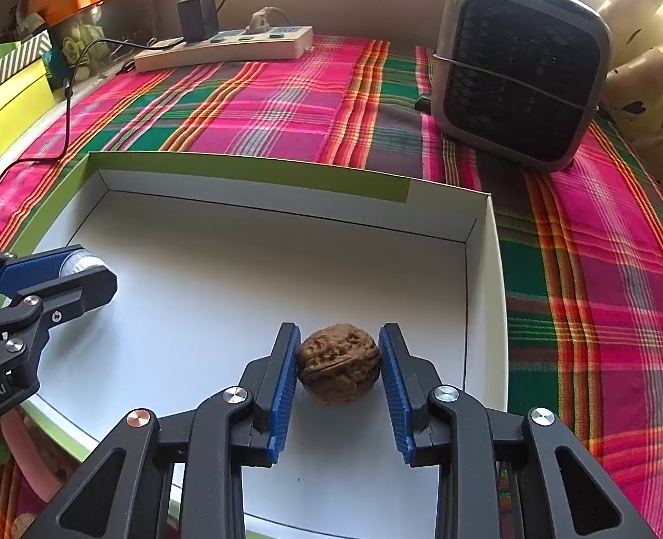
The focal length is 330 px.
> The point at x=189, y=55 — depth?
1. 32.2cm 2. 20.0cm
1
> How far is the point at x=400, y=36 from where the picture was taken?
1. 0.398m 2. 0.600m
1
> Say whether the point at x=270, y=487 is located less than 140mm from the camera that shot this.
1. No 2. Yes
2
